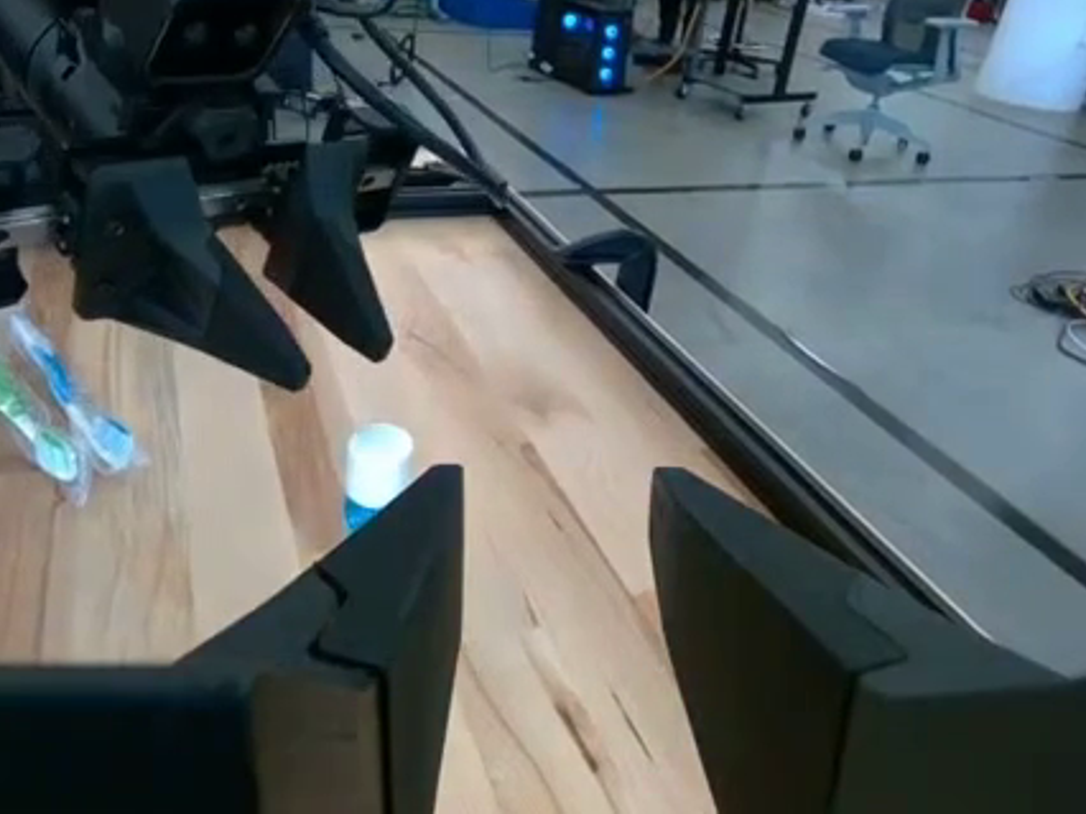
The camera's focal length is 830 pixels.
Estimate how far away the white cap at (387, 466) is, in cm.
27.7
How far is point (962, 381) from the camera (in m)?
2.302
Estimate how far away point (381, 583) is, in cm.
7.2
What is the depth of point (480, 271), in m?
0.621
